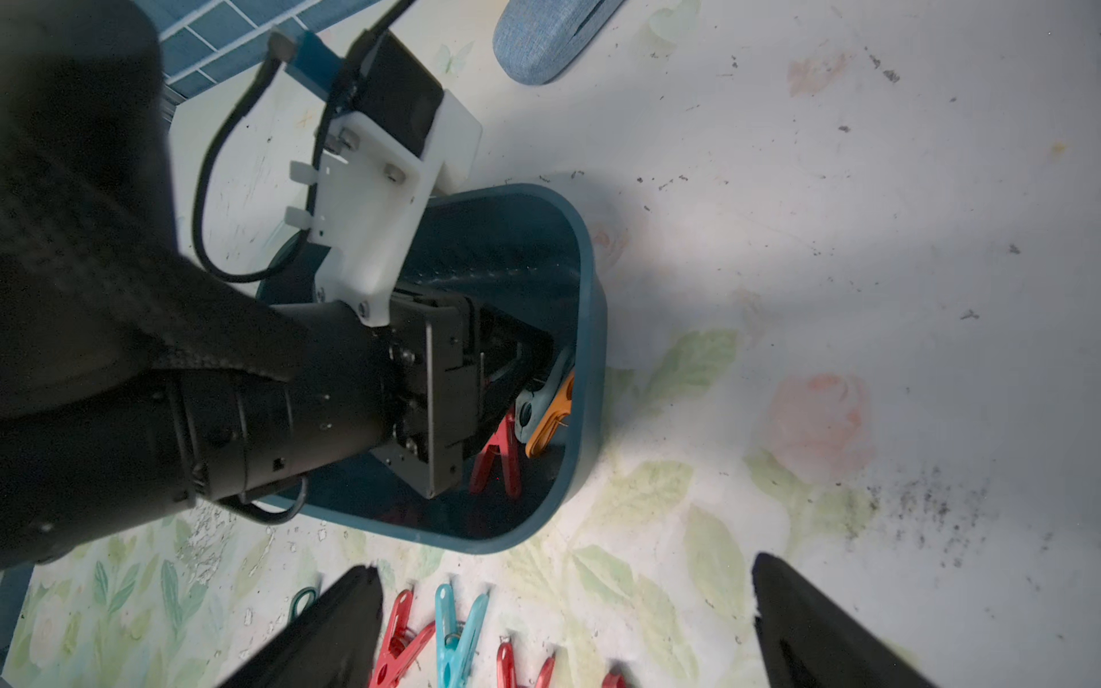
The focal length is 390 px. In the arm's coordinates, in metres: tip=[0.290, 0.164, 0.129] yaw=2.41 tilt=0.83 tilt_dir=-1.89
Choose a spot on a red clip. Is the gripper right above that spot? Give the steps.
Red clip: at (506, 660)
Going straight down, the gripper lands at: (650, 524)
Gap right in the image ≈ -0.080 m
Gap up in the image ≈ -0.068 m
Image right, in the arm's axes = (cos(yaw), sin(yaw)) = (cos(2.41), sin(2.41)) = (-0.744, 0.668)
Image up, in the arm's axes = (-sin(yaw), cos(yaw)) = (-0.668, -0.744)
Move = gap right · image right + gap up · image up = -0.080 · (-0.744, 0.668) + (-0.068) · (-0.668, -0.744) = (0.105, -0.003) m
Goal = tip + move = (0.290, 0.164) + (0.105, -0.003) = (0.395, 0.161) m
Length of the move = √(0.105² + (-0.003)²) = 0.105 m
Lined up (within 0.02 m)? 0.105 ≥ 0.02, so no
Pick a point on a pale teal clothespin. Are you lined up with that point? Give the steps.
Pale teal clothespin: at (456, 643)
Going straight down, the gripper lands at: (650, 524)
Gap right in the image ≈ -0.113 m
Gap up in the image ≈ -0.065 m
Image right, in the arm's axes = (cos(yaw), sin(yaw)) = (cos(2.41), sin(2.41)) = (-0.744, 0.668)
Image up, in the arm's axes = (-sin(yaw), cos(yaw)) = (-0.668, -0.744)
Move = gap right · image right + gap up · image up = -0.113 · (-0.744, 0.668) + (-0.065) · (-0.668, -0.744) = (0.127, -0.027) m
Goal = tip + move = (0.290, 0.164) + (0.127, -0.027) = (0.417, 0.137) m
Length of the move = √(0.127² + (-0.027)²) = 0.130 m
Lined up (within 0.02 m)? 0.130 ≥ 0.02, so no
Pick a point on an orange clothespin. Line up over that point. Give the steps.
Orange clothespin: at (537, 448)
Going straight down, the gripper lands at: (650, 524)
Gap right in the image ≈ -0.061 m
Gap up in the image ≈ 0.037 m
Image right, in the arm's axes = (cos(yaw), sin(yaw)) = (cos(2.41), sin(2.41)) = (-0.744, 0.668)
Image up, in the arm's axes = (-sin(yaw), cos(yaw)) = (-0.668, -0.744)
Move = gap right · image right + gap up · image up = -0.061 · (-0.744, 0.668) + 0.037 · (-0.668, -0.744) = (0.021, -0.068) m
Goal = tip + move = (0.290, 0.164) + (0.021, -0.068) = (0.311, 0.096) m
Length of the move = √(0.021² + (-0.068)²) = 0.071 m
Lined up to begin with (within 0.02 m)? 0.071 ≥ 0.02, so no
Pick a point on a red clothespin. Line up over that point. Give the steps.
Red clothespin: at (399, 651)
Going straight down, the gripper lands at: (650, 524)
Gap right in the image ≈ -0.153 m
Gap up in the image ≈ -0.075 m
Image right, in the arm's axes = (cos(yaw), sin(yaw)) = (cos(2.41), sin(2.41)) = (-0.744, 0.668)
Image up, in the arm's axes = (-sin(yaw), cos(yaw)) = (-0.668, -0.744)
Move = gap right · image right + gap up · image up = -0.153 · (-0.744, 0.668) + (-0.075) · (-0.668, -0.744) = (0.164, -0.046) m
Goal = tip + move = (0.290, 0.164) + (0.164, -0.046) = (0.454, 0.118) m
Length of the move = √(0.164² + (-0.046)²) = 0.170 m
Lined up to begin with (within 0.02 m)? 0.170 ≥ 0.02, so no
